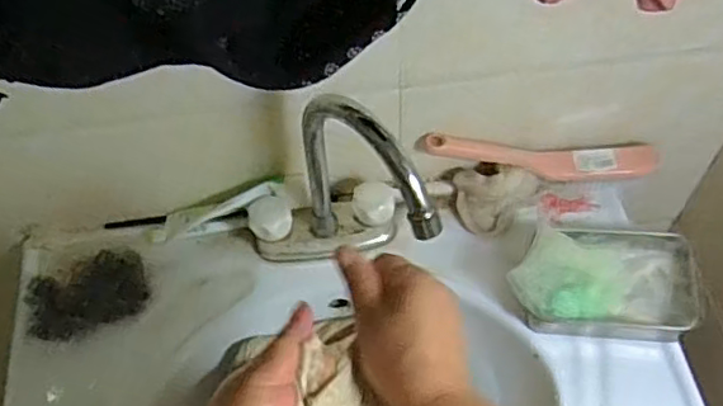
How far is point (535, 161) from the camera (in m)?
0.71
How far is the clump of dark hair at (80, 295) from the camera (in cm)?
67.0
